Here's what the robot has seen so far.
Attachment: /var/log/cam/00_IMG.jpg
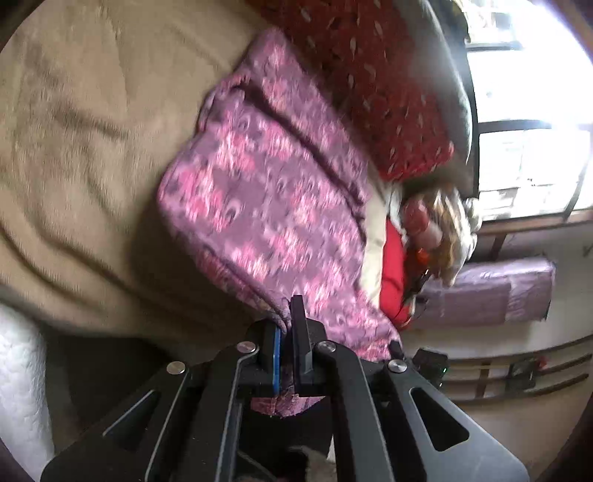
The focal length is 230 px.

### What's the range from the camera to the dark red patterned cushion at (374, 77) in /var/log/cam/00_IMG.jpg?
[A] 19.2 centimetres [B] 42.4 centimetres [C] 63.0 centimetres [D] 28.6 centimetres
[B]

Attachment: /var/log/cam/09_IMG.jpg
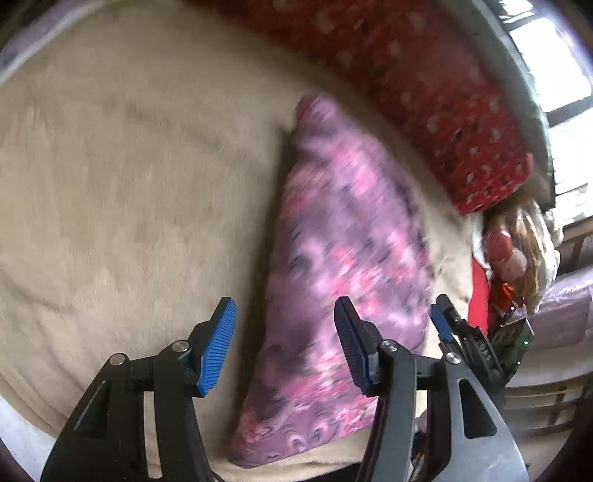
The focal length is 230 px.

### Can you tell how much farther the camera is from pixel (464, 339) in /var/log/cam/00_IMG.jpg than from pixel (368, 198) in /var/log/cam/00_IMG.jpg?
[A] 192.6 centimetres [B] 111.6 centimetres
[B]

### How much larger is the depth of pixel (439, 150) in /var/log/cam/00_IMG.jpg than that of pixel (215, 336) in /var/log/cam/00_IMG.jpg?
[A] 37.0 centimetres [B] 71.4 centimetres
[A]

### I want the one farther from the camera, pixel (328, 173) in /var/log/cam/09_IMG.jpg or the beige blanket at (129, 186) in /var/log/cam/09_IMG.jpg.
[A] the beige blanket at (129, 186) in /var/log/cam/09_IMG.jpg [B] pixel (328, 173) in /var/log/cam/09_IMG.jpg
[B]

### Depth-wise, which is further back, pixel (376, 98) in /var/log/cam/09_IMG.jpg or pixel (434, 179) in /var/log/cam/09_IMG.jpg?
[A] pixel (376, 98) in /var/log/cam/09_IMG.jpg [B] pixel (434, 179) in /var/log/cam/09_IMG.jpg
[B]

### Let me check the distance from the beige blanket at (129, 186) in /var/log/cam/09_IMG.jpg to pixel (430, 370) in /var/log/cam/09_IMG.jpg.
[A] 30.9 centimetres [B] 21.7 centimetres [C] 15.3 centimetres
[B]

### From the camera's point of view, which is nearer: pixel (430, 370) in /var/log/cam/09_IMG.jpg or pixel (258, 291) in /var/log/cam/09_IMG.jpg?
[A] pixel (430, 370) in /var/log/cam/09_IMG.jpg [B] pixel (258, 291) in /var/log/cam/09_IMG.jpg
[A]

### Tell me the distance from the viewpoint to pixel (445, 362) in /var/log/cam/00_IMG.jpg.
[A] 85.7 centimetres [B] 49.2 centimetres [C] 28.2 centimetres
[C]

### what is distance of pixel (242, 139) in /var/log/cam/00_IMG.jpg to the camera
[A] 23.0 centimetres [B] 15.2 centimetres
[A]

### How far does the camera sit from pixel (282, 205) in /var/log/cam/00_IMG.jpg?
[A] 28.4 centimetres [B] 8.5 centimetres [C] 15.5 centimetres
[A]

